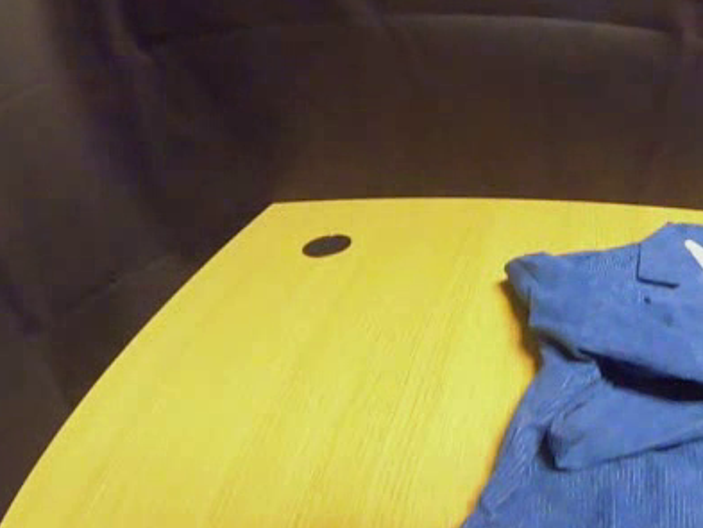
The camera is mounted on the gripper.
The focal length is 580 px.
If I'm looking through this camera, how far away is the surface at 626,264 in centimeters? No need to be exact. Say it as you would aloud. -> fifty-one centimetres
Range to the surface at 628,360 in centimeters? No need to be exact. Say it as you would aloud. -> thirty-two centimetres
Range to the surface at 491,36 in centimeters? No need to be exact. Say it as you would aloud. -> fifty-eight centimetres
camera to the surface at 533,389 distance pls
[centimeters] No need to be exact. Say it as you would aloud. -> thirty-five centimetres
